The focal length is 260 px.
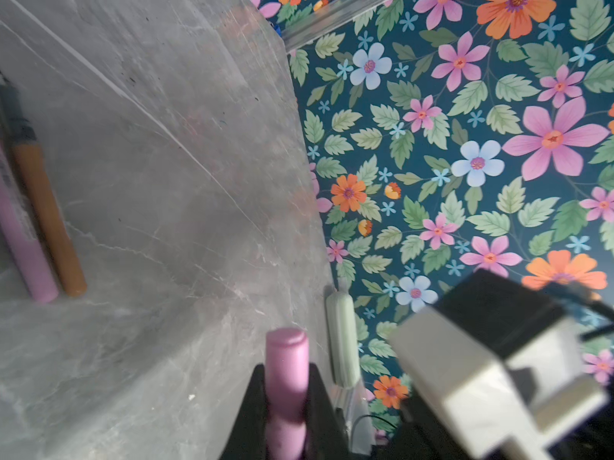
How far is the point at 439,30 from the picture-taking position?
545 mm

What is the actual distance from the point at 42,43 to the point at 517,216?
0.716 meters

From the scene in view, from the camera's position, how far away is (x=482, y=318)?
0.284 ft

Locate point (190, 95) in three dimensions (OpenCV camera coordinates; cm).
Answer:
(-12.5, -13.3, 26.6)

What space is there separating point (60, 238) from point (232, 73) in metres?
0.305

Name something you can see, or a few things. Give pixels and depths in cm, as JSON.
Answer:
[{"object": "pink cap", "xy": [286, 358], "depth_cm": 7.3}, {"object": "orange pen", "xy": [47, 215], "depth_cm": 12.8}, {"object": "pink pen", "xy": [11, 207], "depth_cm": 11.5}, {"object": "grey marble table", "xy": [154, 179], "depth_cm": 20.7}, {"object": "pale green cap", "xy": [342, 342], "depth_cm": 51.7}]

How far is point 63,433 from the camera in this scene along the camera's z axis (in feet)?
0.417

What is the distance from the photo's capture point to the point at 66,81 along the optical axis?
0.515 ft

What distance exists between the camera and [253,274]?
318 millimetres

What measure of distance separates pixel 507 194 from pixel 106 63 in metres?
0.667

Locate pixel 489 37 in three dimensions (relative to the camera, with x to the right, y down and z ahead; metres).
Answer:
(0.345, -0.343, 0.522)

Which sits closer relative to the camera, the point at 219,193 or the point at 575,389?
the point at 575,389

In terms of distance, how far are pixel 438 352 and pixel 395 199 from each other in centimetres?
57.2

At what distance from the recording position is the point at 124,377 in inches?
6.30

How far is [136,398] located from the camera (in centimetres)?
16.5

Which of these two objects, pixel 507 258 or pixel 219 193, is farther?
pixel 507 258

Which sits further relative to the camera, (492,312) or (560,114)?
(560,114)

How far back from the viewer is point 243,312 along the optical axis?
287 millimetres
